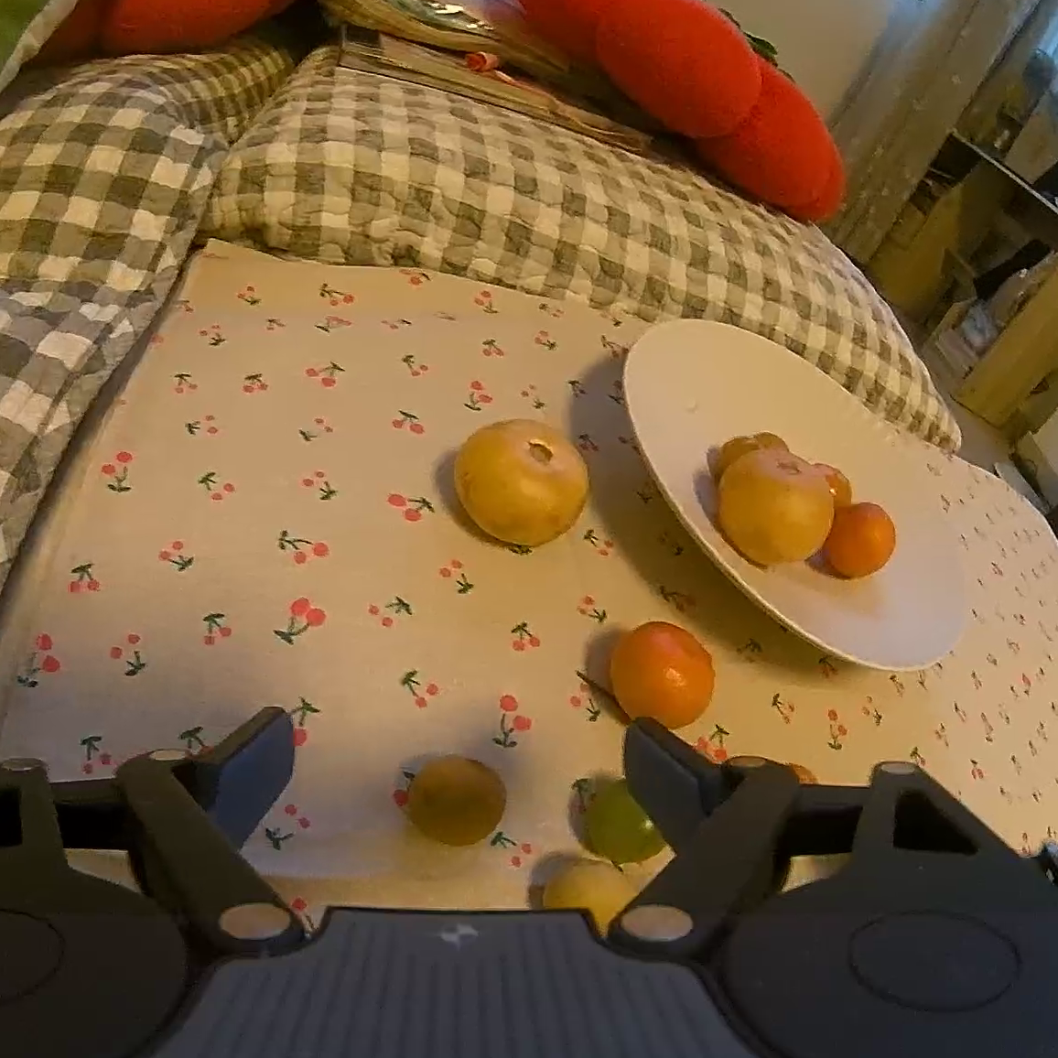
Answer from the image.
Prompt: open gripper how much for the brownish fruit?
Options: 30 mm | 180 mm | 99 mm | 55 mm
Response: 30 mm

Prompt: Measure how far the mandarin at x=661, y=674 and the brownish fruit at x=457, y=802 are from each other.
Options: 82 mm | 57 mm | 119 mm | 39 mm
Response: 82 mm

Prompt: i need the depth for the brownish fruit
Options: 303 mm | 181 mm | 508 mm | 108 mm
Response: 181 mm

